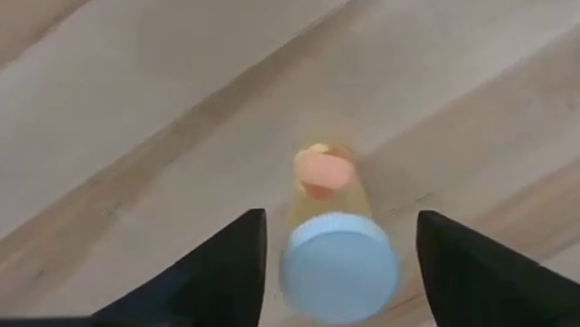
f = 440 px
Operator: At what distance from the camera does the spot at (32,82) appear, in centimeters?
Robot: 13.9
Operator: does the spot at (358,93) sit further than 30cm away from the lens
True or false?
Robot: false
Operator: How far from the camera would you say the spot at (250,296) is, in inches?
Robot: 3.4
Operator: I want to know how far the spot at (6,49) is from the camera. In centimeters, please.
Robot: 13.5
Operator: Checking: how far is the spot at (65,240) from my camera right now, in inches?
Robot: 6.5
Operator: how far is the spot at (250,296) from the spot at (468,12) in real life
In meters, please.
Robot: 0.104
